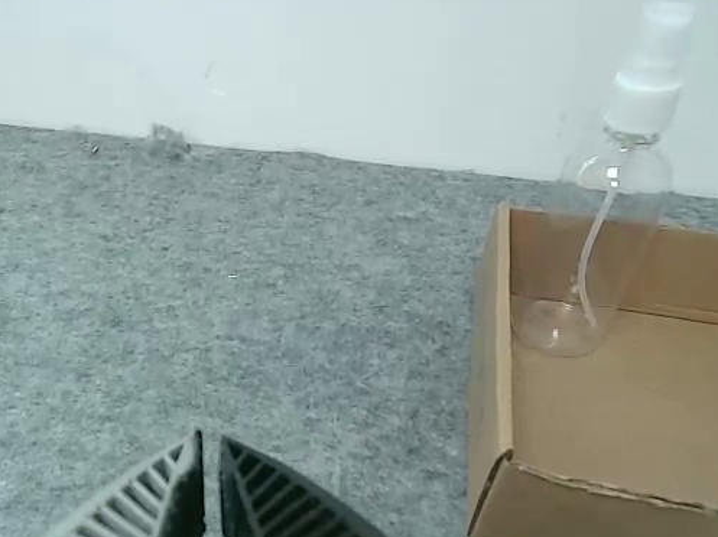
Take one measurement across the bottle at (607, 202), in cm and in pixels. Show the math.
Physical size: about 14.3 cm
Edge pixels: (539, 348), (689, 27)
Apparent size = sqrt((689 - 539)^2 + (348 - 27)^2) = 354 px
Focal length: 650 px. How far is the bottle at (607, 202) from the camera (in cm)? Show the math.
Depth = focal length * physical size / apparent size = 650 * 14.3 / 354 = 26.3 cm
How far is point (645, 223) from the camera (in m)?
0.263
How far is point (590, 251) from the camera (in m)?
0.272
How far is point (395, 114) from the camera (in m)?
0.433
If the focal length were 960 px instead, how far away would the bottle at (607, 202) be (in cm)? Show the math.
Depth = focal length * physical size / apparent size = 960 * 14.3 / 354 = 38.8 cm
